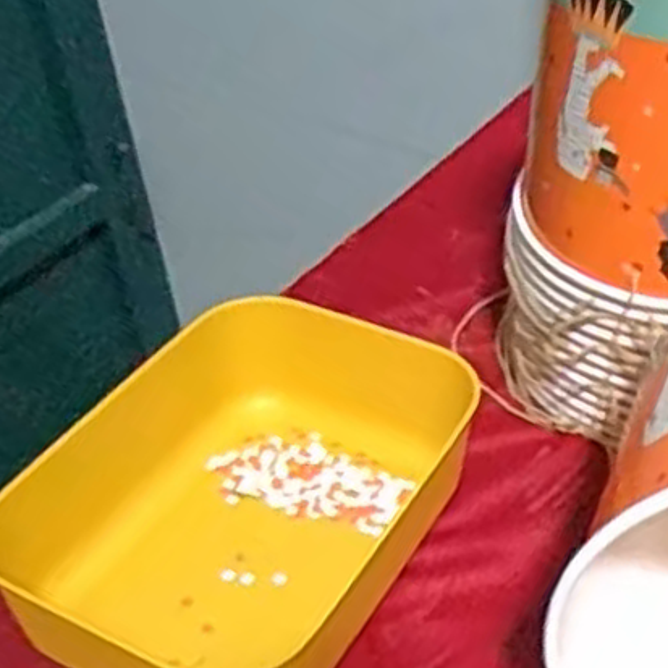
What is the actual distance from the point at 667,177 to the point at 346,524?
200 mm

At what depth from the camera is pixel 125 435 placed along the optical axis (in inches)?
18.74

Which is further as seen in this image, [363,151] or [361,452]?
[363,151]

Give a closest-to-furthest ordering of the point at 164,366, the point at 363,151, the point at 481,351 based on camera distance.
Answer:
the point at 164,366, the point at 481,351, the point at 363,151

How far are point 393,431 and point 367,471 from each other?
0.022m

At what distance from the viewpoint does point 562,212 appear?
0.456 metres

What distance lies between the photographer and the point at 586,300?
17.92 inches

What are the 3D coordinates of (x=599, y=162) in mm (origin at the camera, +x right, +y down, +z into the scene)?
(104, -67, 425)

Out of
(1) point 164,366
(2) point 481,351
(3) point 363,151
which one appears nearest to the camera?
(1) point 164,366

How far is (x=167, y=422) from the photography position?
1.632 ft

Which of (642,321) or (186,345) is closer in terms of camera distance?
(642,321)

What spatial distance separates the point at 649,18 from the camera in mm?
386

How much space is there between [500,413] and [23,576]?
22.8 cm

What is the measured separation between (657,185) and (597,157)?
2.7 centimetres

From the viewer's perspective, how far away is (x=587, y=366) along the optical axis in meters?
0.478

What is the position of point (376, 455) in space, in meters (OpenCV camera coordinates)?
(0.020, 0.057, 0.505)

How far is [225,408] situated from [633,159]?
22.2 cm

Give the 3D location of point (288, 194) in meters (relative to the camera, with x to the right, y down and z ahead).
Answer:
(-0.062, -0.191, 1.498)

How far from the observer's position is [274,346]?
1.697ft

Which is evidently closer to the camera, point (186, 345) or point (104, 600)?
point (104, 600)

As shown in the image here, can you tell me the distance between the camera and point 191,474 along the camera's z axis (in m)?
0.506

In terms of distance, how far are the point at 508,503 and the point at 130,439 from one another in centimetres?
16.9

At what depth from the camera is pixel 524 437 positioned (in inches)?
19.96
